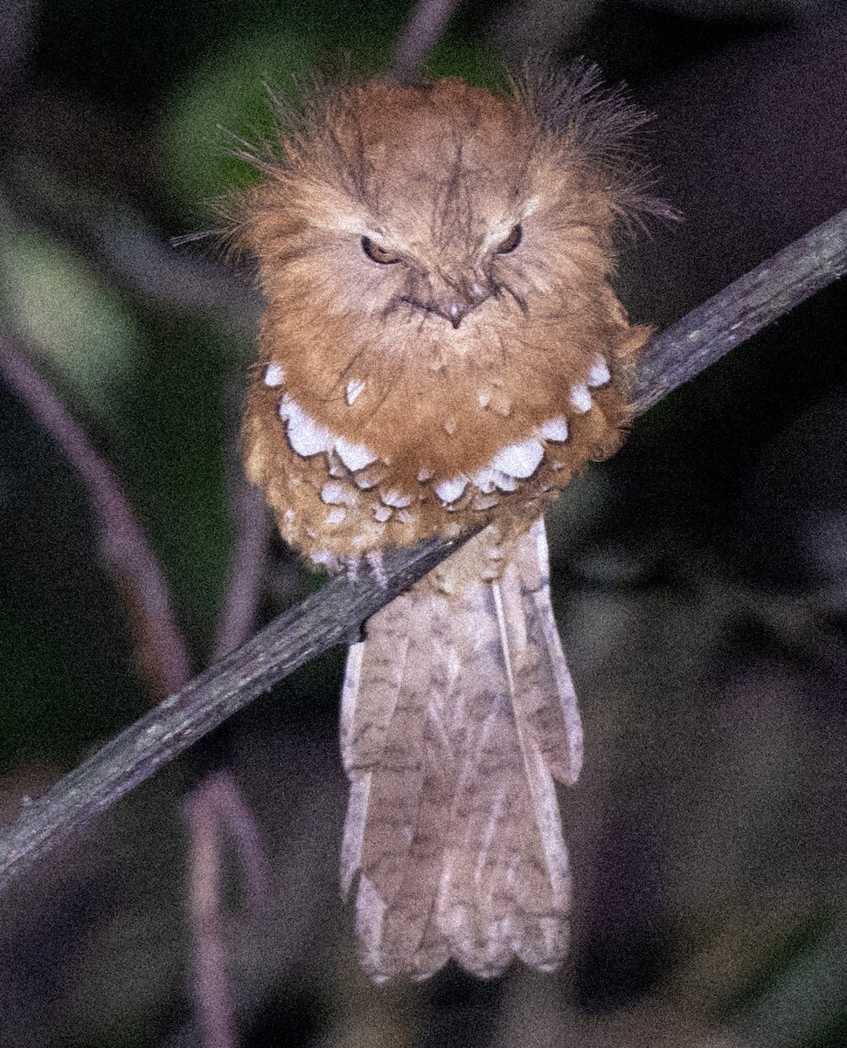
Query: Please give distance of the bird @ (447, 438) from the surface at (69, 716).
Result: 12.1cm.
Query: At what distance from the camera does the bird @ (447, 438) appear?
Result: 37.3cm.
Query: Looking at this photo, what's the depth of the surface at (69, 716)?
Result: 40.2cm.
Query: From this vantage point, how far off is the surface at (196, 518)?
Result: 40.7cm.
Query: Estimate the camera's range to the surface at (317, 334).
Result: 36.9cm.
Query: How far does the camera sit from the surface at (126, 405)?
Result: 40.0cm.
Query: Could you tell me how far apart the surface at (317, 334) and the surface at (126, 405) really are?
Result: 6.1cm.
